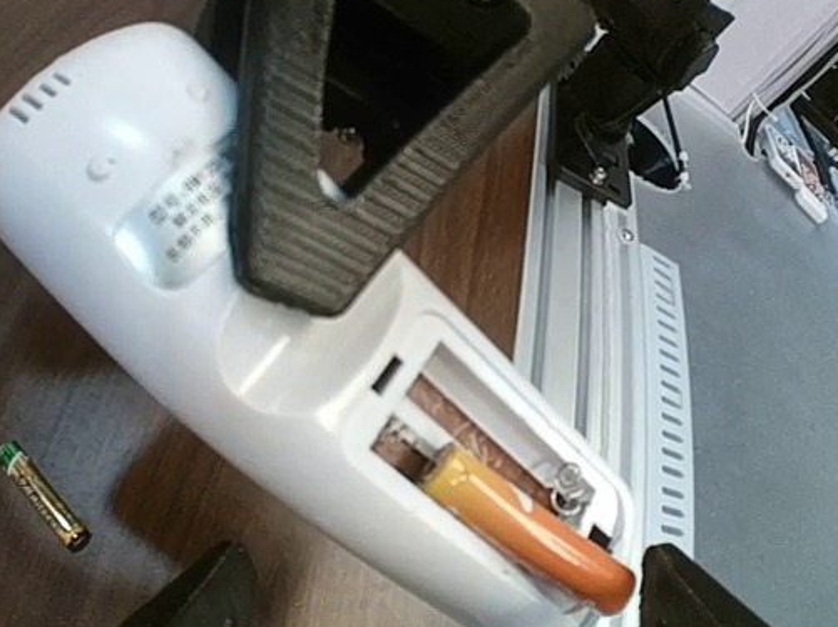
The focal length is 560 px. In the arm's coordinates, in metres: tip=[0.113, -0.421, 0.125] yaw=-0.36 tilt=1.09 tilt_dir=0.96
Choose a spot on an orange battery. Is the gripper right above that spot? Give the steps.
Orange battery: at (490, 507)
Spot straight below the gripper: (446, 578)
Offset right in the picture ≈ -0.001 m
Offset up in the picture ≈ 0.009 m
Picture right, in the arm's axes = (cos(yaw), sin(yaw)) = (cos(-0.36), sin(-0.36)) = (0.936, -0.352)
Picture up, in the arm's axes = (-sin(yaw), cos(yaw)) = (0.352, 0.936)
Move = offset right × picture right + offset up × picture up = -0.001 × (0.936, -0.352) + 0.009 × (0.352, 0.936) = (0.002, 0.009) m
Goal = tip + move = (0.113, -0.421) + (0.002, 0.009) = (0.115, -0.412) m
Length of the move = √(0.002² + 0.009²) = 0.009 m
Lined up (within 0.02 m)? 0.009 < 0.02, so yes
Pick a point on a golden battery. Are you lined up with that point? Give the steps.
Golden battery: at (49, 504)
Spot straight below the gripper: (446, 578)
Offset right in the picture ≈ -0.096 m
Offset up in the picture ≈ 0.015 m
Picture right, in the arm's axes = (cos(yaw), sin(yaw)) = (cos(-0.36), sin(-0.36)) = (0.936, -0.352)
Picture up, in the arm's axes = (-sin(yaw), cos(yaw)) = (0.352, 0.936)
Move = offset right × picture right + offset up × picture up = -0.096 × (0.936, -0.352) + 0.015 × (0.352, 0.936) = (-0.085, 0.048) m
Goal = tip + move = (0.113, -0.421) + (-0.085, 0.048) = (0.028, -0.373) m
Length of the move = √((-0.085)² + 0.048²) = 0.098 m
Lined up (within 0.02 m)? 0.098 ≥ 0.02, so no
